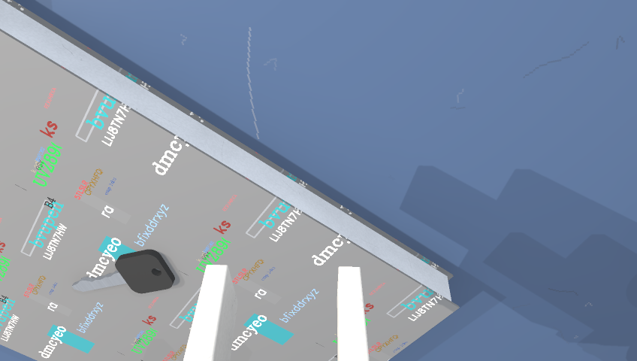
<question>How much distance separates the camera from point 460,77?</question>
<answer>163 millimetres</answer>
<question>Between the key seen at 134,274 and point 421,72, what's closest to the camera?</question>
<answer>point 421,72</answer>
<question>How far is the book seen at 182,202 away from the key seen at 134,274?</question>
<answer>42 millimetres</answer>
